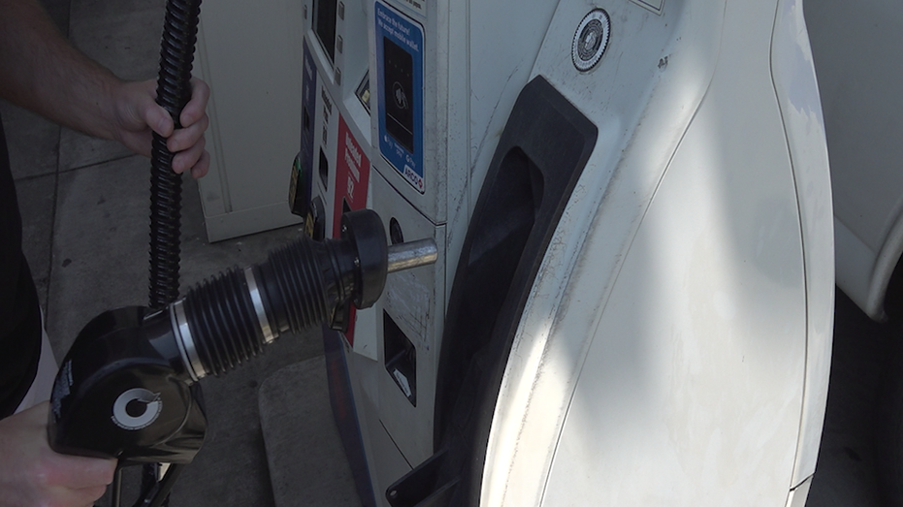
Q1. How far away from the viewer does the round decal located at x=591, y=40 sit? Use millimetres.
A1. 1026 millimetres

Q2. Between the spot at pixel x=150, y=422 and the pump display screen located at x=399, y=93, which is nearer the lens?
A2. The spot at pixel x=150, y=422

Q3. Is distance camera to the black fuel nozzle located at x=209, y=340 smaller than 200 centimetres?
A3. Yes

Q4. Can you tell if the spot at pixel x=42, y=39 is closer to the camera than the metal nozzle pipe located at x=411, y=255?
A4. No

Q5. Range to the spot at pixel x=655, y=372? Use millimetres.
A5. 1037 millimetres

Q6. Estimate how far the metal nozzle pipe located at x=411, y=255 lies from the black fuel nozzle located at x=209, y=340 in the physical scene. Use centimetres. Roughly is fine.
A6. 24 centimetres

